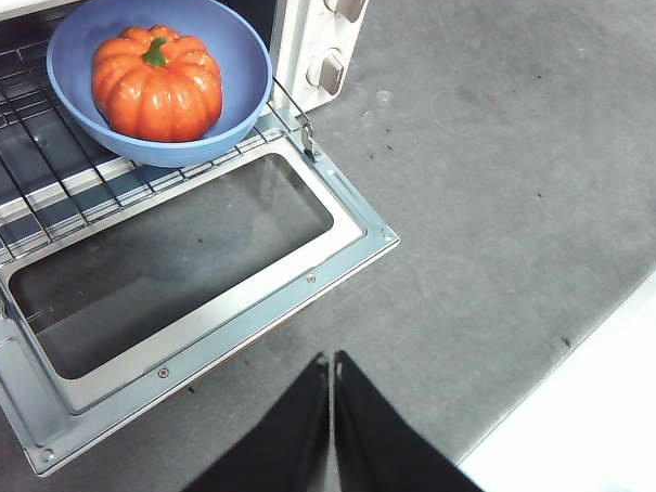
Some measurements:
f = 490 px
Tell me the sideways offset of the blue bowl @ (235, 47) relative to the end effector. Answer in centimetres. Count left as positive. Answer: +7.1
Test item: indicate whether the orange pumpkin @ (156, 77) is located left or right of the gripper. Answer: left
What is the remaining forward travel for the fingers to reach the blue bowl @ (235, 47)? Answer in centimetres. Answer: 28.3
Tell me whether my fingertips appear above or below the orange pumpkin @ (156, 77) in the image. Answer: below
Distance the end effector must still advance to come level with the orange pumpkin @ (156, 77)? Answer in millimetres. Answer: 213
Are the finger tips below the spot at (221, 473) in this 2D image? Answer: no
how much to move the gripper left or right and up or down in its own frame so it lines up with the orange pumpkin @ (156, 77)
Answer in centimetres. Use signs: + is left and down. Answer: +10.8, -6.3
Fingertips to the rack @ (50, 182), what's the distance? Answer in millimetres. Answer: 346
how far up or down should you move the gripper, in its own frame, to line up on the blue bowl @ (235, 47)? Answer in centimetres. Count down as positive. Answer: -8.3
